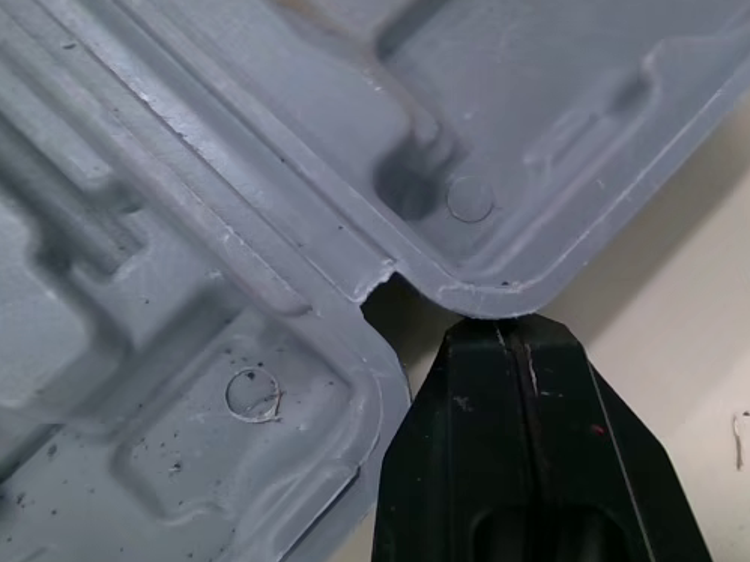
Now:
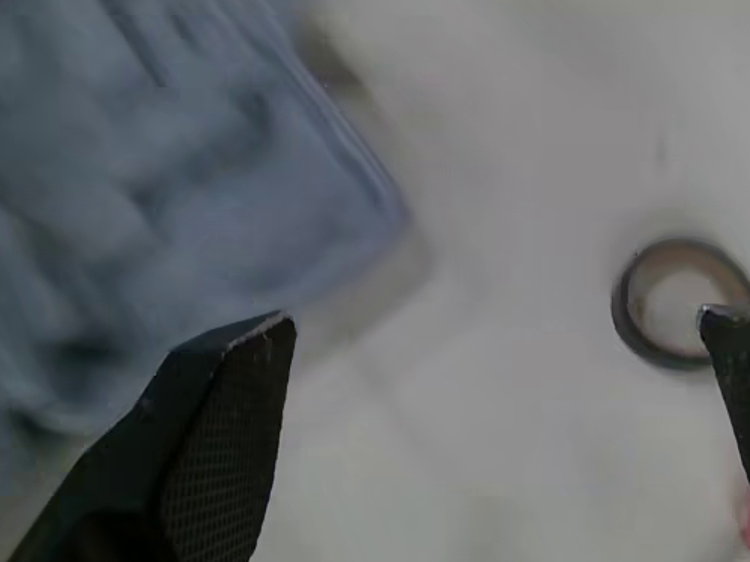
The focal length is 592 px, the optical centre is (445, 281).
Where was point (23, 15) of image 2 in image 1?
out of view
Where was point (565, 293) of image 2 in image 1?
out of view
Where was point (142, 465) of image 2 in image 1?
on the gripper
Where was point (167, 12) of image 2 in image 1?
out of view
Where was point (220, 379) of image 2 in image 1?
on the gripper
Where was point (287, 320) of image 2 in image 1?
on the gripper
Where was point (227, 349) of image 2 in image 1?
on the gripper
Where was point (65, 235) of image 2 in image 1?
out of view
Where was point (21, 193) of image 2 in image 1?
out of view
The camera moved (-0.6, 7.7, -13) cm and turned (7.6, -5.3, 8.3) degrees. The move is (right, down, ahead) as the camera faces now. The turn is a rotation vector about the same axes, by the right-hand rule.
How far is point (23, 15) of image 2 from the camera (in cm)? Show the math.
In image 1: out of view, so can't triangulate
Estimated depth ≈ 24.0 cm
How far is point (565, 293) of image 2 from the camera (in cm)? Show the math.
In image 1: out of view, so can't triangulate
Estimated depth ≈ 20.2 cm
